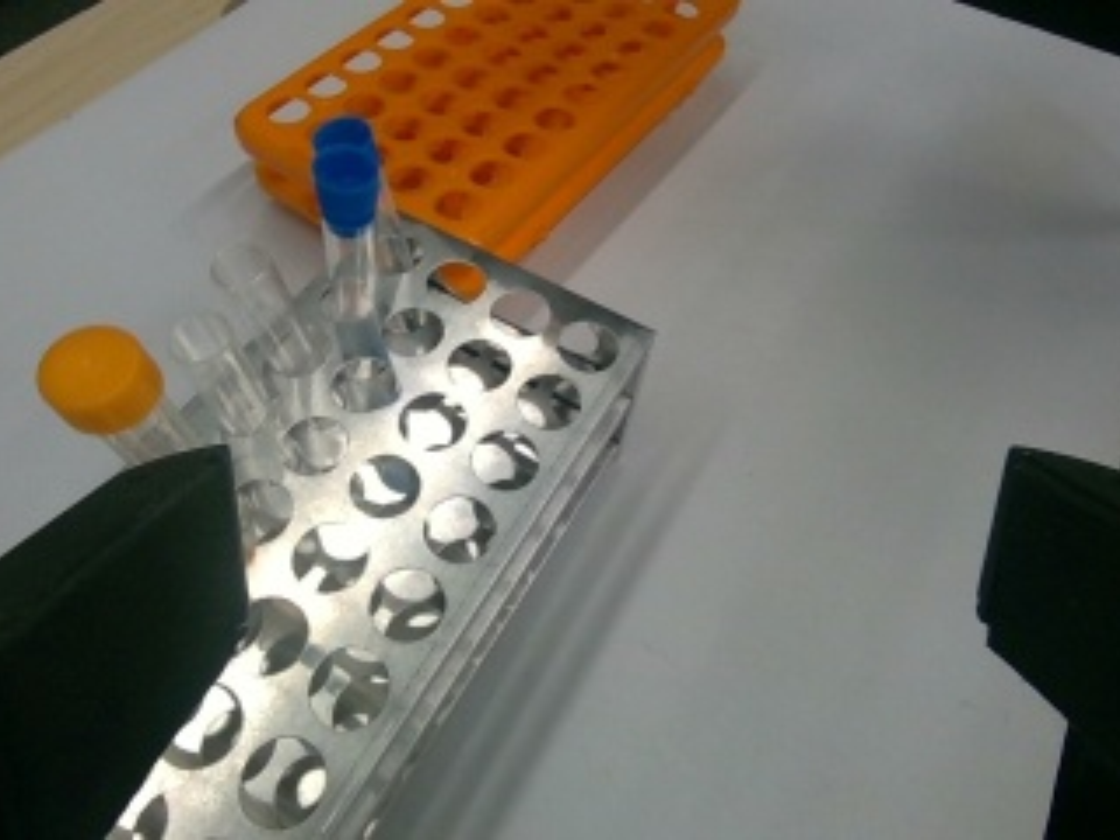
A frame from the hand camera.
Operator: From this photo, how wide is the orange cap near (96, 369)? In cm, please. No need to be exact.
Robot: 2
